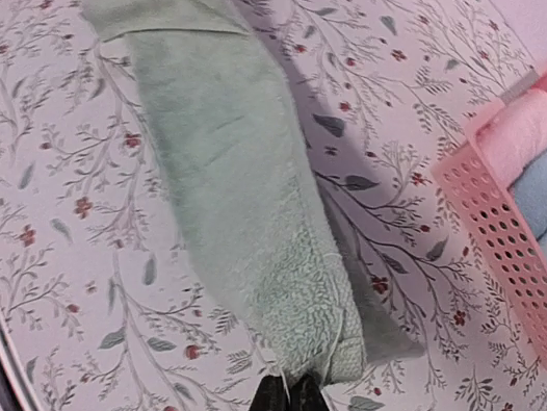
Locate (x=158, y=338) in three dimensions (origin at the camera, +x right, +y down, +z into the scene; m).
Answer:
(-0.092, 0.106, 0.261)

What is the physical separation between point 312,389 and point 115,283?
0.765 ft

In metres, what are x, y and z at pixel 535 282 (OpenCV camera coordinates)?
(0.226, 0.066, 0.243)

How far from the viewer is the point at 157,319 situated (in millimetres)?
264

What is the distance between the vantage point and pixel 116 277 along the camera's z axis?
26.8cm

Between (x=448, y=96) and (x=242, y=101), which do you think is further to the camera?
(x=448, y=96)

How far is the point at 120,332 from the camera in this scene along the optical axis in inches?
10.17

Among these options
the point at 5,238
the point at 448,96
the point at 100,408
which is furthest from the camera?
the point at 448,96

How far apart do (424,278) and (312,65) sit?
230 millimetres

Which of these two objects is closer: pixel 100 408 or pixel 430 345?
pixel 100 408

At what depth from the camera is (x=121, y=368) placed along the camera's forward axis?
0.823ft

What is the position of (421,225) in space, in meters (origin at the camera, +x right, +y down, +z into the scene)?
(0.135, 0.018, 0.304)

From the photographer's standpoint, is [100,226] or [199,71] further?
[199,71]

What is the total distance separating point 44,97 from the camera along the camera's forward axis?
11.78 inches

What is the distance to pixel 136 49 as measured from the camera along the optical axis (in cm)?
31.2

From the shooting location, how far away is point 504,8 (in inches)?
15.05

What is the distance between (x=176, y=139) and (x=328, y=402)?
256 millimetres

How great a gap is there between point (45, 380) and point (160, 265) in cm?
15.4

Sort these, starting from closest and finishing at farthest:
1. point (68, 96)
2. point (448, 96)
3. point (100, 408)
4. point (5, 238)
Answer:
point (100, 408) < point (5, 238) < point (68, 96) < point (448, 96)

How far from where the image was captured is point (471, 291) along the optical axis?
0.964ft

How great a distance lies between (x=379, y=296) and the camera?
28.6 centimetres

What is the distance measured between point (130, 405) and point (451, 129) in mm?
400

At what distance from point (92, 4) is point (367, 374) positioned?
0.48 m
